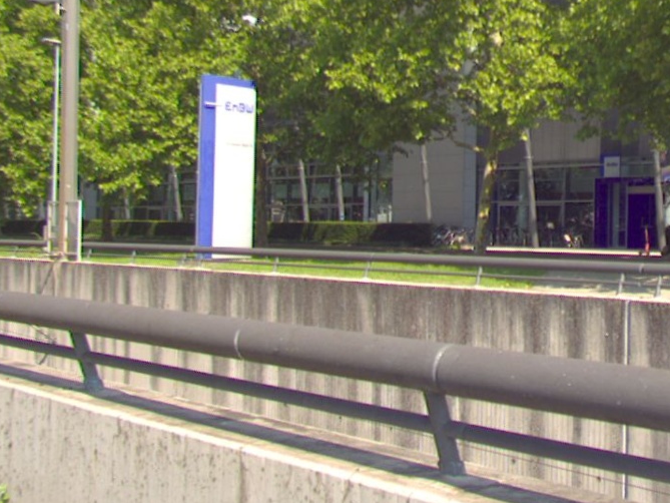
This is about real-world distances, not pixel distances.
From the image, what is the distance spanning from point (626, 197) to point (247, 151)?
24.1 metres

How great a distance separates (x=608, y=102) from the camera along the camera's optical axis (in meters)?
23.4

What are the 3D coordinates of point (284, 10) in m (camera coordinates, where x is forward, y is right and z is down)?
(33.88, -1.59, -7.80)

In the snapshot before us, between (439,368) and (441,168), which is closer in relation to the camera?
(439,368)

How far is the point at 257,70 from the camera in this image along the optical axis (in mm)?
42628

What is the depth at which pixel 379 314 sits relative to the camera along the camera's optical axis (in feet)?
49.0

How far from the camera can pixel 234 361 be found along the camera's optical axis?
17880mm

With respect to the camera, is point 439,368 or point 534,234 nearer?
point 439,368

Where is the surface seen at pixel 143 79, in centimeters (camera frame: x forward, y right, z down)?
(3815, -679, -612)

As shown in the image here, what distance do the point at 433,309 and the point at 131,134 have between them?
26925 mm

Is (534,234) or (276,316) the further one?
(534,234)

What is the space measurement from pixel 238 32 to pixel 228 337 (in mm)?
26221

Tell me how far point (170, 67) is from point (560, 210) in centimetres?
2624

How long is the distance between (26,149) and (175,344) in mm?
34091

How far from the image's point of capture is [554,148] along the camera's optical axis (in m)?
56.4

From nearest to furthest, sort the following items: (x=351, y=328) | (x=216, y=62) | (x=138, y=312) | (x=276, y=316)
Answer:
(x=351, y=328) < (x=276, y=316) < (x=138, y=312) < (x=216, y=62)

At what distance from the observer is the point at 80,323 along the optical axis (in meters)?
22.5

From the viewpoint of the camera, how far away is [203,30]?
37451 millimetres

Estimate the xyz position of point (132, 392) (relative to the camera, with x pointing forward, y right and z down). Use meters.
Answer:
(20.47, -3.76, 2.61)

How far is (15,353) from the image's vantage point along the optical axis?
2504 cm

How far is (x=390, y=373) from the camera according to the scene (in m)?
14.7

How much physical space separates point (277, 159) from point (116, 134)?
25.0 feet

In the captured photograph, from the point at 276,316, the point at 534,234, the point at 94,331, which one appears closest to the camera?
the point at 276,316
